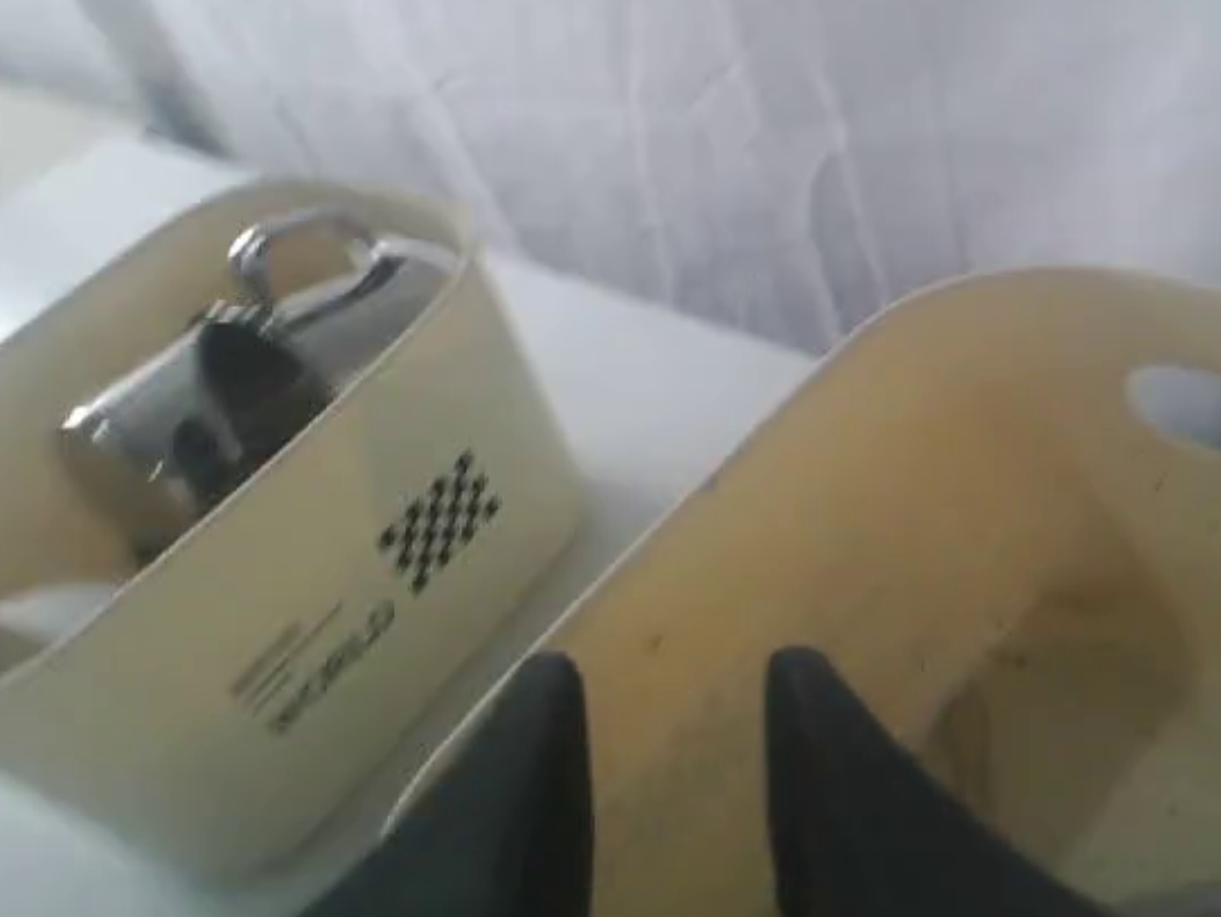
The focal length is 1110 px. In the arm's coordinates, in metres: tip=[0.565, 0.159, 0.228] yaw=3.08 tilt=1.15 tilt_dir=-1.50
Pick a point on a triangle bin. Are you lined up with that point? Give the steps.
Triangle bin: pixel (1012, 467)
Going straight down, the gripper lands: below the picture
Error right in the picture ≈ 0.072 m
Error up in the picture ≈ 0.174 m
Picture right, in the arm's axes = (cos(yaw), sin(yaw)) = (cos(3.08), sin(3.08)) = (-0.998, 0.062)
Picture up, in the arm's axes = (-sin(yaw), cos(yaw)) = (-0.062, -0.998)
Move = error right × picture right + error up × picture up = 0.072 × (-0.998, 0.062) + 0.174 × (-0.062, -0.998) = (-0.083, -0.169) m
Target = tip + move = (0.565, 0.159) + (-0.083, -0.169) = (0.482, -0.010) m
Length of the move = √((-0.083)² + (-0.169)²) = 0.188 m
Lined up (within 0.02 m)? 0.188 ≥ 0.02, so no
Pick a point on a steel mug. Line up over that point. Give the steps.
Steel mug: pixel (248, 377)
Going straight down, the gripper lands: below the picture
Error right in the picture ≈ -0.178 m
Error up in the picture ≈ 0.234 m
Picture right, in the arm's axes = (cos(yaw), sin(yaw)) = (cos(3.08), sin(3.08)) = (-0.998, 0.062)
Picture up, in the arm's axes = (-sin(yaw), cos(yaw)) = (-0.062, -0.998)
Move = error right × picture right + error up × picture up = -0.178 × (-0.998, 0.062) + 0.234 × (-0.062, -0.998) = (0.163, -0.245) m
Target = tip + move = (0.565, 0.159) + (0.163, -0.245) = (0.728, -0.086) m
Length of the move = √(0.163² + (-0.245)²) = 0.294 m
Already lined up (within 0.02 m)? 0.294 ≥ 0.02, so no
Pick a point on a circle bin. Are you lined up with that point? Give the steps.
Circle bin: pixel (271, 604)
Going straight down, the gripper lands: below the picture
Error right in the picture ≈ -0.157 m
Error up in the picture ≈ 0.145 m
Picture right, in the arm's axes = (cos(yaw), sin(yaw)) = (cos(3.08), sin(3.08)) = (-0.998, 0.062)
Picture up, in the arm's axes = (-sin(yaw), cos(yaw)) = (-0.062, -0.998)
Move = error right × picture right + error up × picture up = -0.157 × (-0.998, 0.062) + 0.145 × (-0.062, -0.998) = (0.148, -0.154) m
Target = tip + move = (0.565, 0.159) + (0.148, -0.154) = (0.713, 0.005) m
Length of the move = √(0.148² + (-0.154)²) = 0.214 m
Lined up (within 0.02 m)? 0.214 ≥ 0.02, so no
